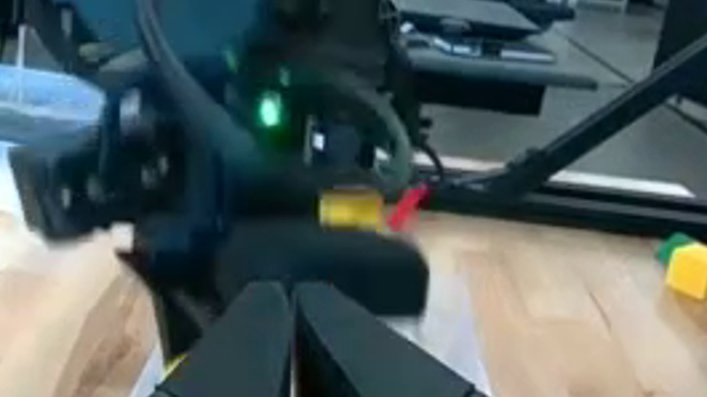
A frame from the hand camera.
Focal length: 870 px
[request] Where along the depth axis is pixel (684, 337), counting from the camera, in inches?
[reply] It's roughly 23.7 in from the lens.
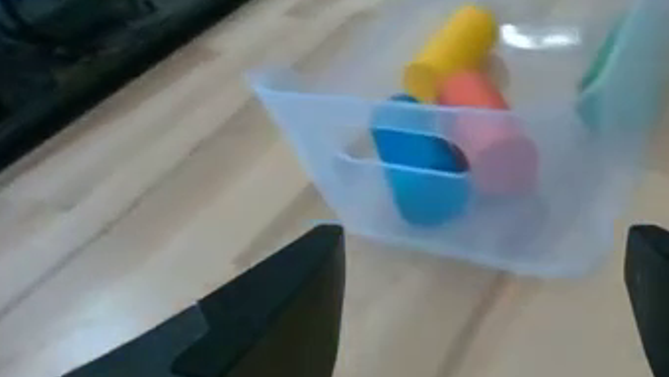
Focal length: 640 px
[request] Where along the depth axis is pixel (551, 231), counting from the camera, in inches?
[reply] It's roughly 9.1 in from the lens.
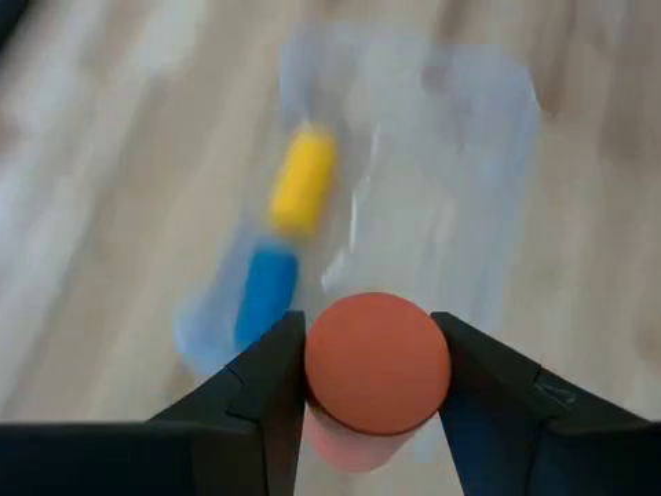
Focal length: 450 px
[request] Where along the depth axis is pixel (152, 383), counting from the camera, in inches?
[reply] It's roughly 10.5 in from the lens.
